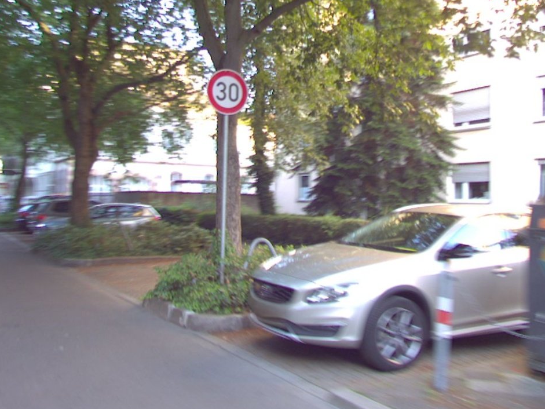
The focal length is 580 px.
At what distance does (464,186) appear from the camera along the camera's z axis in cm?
2292

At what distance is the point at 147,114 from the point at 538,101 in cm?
1380

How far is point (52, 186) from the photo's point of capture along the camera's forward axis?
50904mm

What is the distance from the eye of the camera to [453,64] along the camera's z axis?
32.8 feet

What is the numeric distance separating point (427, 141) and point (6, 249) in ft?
48.6

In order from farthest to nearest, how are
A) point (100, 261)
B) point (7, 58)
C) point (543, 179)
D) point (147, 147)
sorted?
1. point (147, 147)
2. point (543, 179)
3. point (7, 58)
4. point (100, 261)

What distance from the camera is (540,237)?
495cm

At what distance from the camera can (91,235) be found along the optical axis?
14362 mm

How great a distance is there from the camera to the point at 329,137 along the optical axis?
64.4 feet

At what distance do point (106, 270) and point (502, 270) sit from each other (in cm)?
963

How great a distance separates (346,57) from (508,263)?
609 cm

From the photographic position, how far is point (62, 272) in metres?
13.2

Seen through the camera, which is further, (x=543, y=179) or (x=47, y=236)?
(x=543, y=179)

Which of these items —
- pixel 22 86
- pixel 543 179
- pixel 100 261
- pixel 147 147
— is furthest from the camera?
pixel 147 147

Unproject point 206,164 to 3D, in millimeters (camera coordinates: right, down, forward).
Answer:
(-5850, -3423, 51067)

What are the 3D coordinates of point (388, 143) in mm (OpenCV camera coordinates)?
(3753, -1946, 18725)

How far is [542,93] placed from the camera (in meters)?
19.7

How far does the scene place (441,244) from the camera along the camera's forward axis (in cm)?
703

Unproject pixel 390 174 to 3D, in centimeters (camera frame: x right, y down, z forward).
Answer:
(404, -101, 1975)

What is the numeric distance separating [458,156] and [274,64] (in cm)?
1161

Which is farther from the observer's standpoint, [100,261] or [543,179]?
[543,179]

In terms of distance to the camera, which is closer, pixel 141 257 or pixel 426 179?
pixel 141 257

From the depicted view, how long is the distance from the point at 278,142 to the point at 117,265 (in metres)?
4.85
